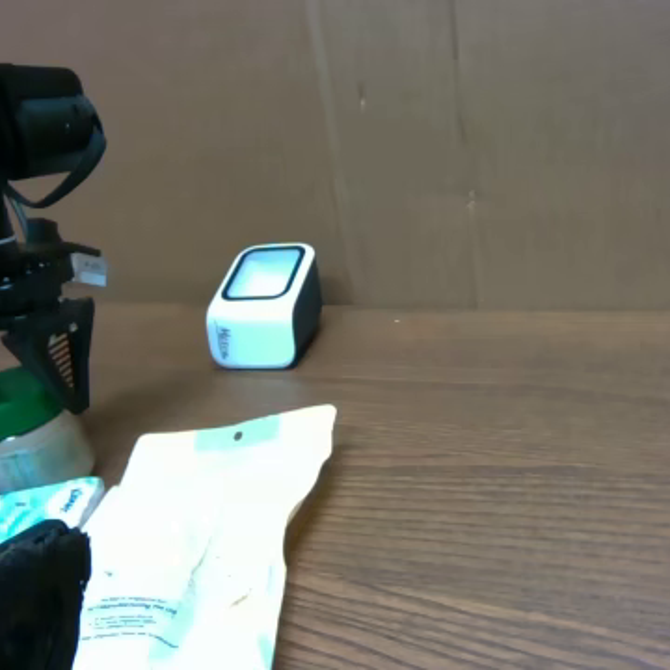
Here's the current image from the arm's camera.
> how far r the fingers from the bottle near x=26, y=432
39.6 cm from the fingertips.
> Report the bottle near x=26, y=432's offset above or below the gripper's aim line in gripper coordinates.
Move the gripper 15.7 cm down.
